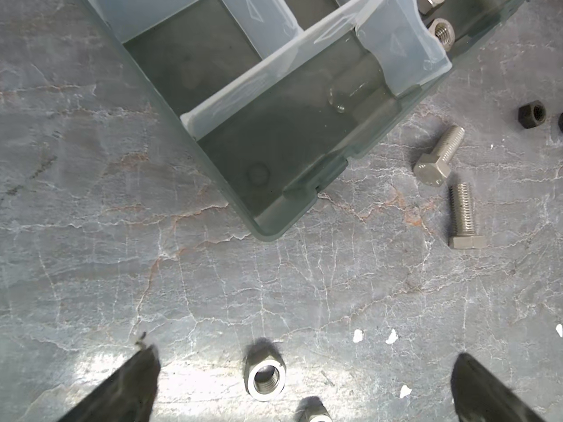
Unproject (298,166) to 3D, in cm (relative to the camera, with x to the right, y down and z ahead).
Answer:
(1.3, -2.9, 20.4)

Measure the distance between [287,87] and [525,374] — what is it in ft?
1.030

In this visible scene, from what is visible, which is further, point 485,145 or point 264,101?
point 485,145

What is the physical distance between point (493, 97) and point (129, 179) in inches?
11.79

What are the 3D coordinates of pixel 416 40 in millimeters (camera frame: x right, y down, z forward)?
(85, -100, 175)

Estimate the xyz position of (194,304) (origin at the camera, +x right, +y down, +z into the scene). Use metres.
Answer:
(-0.052, 0.053, 0.189)

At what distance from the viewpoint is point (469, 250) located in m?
0.243

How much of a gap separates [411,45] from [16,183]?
0.238 m

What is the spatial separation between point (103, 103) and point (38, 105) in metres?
0.031

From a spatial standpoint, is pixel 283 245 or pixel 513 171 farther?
pixel 513 171

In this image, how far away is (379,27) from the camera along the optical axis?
0.626 ft

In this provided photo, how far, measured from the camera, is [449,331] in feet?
0.779

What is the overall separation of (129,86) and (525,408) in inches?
8.51

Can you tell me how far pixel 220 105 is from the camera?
14.5 centimetres

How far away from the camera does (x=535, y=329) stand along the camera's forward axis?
0.263 m

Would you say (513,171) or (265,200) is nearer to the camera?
(265,200)

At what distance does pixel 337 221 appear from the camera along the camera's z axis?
212mm

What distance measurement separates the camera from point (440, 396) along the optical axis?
235 mm

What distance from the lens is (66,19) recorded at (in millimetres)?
171

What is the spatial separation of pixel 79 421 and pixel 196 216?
0.125m

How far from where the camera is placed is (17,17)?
16.6 cm
